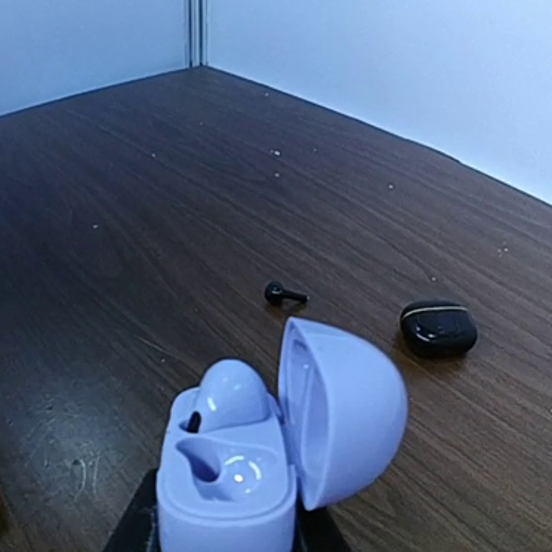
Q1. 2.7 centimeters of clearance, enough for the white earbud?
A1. Yes.

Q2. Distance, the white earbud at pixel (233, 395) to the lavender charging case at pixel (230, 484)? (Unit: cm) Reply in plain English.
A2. The lavender charging case at pixel (230, 484) lies at a distance from the white earbud at pixel (233, 395) of about 1.8 centimeters.

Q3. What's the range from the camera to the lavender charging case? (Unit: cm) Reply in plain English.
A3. The estimated depth of the lavender charging case from the camera is 6.9 centimeters.

